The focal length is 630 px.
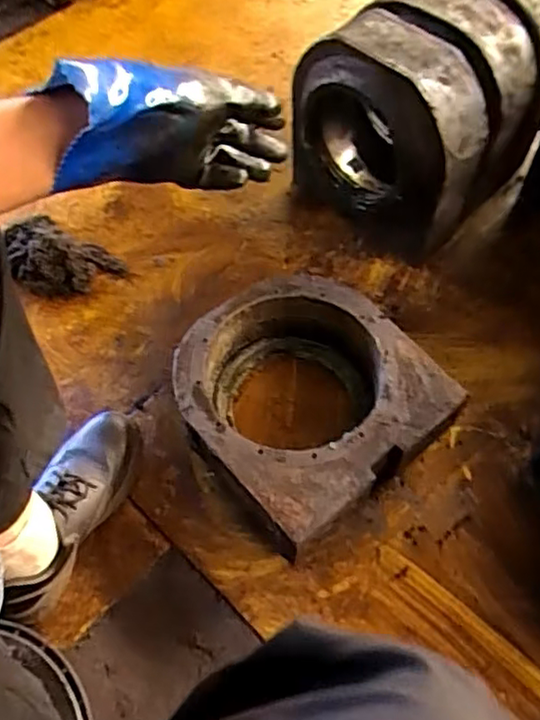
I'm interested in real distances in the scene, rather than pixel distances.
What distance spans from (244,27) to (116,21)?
26.2cm

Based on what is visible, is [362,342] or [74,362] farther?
[74,362]

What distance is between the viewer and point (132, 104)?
439mm

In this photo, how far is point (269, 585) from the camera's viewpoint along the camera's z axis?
2.494 ft

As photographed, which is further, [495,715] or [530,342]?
[530,342]

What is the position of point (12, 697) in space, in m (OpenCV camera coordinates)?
(-0.185, 0.242, 0.451)

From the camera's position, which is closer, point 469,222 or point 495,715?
point 495,715

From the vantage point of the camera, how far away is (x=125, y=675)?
0.715m

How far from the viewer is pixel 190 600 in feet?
2.482

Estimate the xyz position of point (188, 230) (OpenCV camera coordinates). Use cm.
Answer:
(-13.7, -21.8, 105.3)

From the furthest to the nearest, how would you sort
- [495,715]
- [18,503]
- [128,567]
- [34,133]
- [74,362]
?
1. [74,362]
2. [128,567]
3. [18,503]
4. [34,133]
5. [495,715]

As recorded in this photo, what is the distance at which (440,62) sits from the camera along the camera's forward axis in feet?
2.748

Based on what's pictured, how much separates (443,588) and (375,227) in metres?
0.552

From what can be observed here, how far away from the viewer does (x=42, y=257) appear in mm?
951

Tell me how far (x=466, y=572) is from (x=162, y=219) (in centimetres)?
71.7

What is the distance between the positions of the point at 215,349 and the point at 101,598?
0.339 meters

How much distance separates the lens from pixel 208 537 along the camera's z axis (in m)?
0.792

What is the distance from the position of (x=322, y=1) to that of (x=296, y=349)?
34.30 inches

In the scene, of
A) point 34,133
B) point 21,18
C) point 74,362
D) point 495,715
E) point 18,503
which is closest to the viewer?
point 495,715

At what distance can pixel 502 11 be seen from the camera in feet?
2.993

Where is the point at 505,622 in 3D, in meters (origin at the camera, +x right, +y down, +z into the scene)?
(0.283, 0.315, 0.751)

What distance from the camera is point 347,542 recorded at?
2.598 feet

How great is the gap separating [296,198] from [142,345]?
39.4cm
